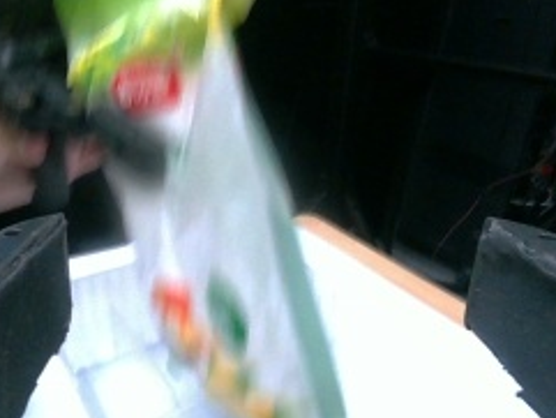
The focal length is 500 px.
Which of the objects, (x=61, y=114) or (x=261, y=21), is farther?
(x=261, y=21)

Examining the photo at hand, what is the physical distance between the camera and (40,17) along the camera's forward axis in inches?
9.34

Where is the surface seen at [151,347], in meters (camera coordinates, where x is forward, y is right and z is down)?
(0.483, -0.126, 0.137)

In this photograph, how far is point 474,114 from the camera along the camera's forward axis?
157.9 centimetres

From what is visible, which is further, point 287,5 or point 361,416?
point 287,5

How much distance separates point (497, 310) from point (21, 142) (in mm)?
246

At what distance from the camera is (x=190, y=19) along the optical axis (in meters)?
0.164

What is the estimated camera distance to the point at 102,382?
1.429 ft

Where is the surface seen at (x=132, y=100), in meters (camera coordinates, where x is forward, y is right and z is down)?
(0.192, -0.057, -0.042)

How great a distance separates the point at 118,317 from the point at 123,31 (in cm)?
33.2

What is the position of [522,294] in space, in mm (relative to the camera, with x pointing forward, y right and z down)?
(88, 40, 14)

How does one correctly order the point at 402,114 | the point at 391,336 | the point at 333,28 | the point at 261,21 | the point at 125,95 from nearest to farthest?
the point at 125,95 → the point at 391,336 → the point at 261,21 → the point at 333,28 → the point at 402,114

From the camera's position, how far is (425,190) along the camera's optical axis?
173.6 centimetres

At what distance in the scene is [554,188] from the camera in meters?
1.899

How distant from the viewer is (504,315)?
0.303 feet

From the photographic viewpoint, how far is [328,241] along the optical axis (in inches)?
29.15

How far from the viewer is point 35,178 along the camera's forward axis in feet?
0.952

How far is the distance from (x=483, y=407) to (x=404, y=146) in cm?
131.6

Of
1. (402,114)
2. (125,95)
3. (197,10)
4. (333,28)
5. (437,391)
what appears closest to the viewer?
(197,10)

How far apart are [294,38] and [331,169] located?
1.434 ft

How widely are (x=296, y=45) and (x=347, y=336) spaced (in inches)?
45.09

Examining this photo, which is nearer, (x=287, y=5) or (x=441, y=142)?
(x=287, y=5)

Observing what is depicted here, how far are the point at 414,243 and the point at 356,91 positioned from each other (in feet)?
1.905
